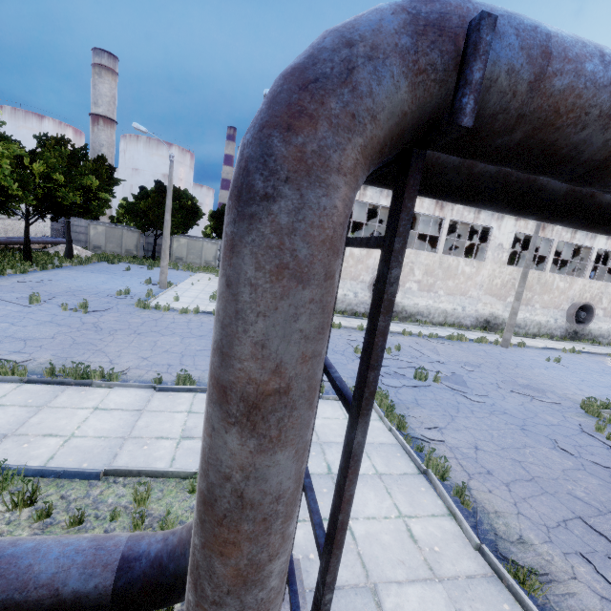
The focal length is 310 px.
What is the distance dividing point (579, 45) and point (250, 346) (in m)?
1.92

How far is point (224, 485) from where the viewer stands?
144 cm

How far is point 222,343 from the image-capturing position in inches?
54.4

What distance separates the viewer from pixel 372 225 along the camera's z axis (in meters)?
36.9

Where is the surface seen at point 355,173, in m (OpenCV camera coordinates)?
(0.21, -0.56, 1.30)

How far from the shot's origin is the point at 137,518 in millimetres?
4469

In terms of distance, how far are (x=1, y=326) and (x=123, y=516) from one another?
10323 millimetres

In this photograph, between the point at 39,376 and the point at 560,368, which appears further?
the point at 560,368

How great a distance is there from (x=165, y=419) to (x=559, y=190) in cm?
770

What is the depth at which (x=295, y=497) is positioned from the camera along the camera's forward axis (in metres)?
1.60

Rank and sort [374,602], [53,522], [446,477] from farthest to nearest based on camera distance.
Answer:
[446,477] → [53,522] → [374,602]

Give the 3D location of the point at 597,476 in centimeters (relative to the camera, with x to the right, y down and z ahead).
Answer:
(696, 409, 729)

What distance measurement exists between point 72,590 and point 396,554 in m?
4.09

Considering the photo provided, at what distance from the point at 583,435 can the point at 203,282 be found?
2592 centimetres

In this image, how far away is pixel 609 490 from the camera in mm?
6855

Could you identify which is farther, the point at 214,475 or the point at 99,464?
the point at 99,464

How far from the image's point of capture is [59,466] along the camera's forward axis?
5.18 meters

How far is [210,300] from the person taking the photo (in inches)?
770

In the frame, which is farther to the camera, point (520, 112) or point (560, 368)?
point (560, 368)

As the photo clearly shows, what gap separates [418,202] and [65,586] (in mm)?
23436

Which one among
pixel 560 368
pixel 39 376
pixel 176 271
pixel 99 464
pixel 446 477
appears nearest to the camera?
pixel 99 464

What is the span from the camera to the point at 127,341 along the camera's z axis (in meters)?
11.1

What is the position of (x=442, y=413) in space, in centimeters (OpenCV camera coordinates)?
(416, 329, 927)
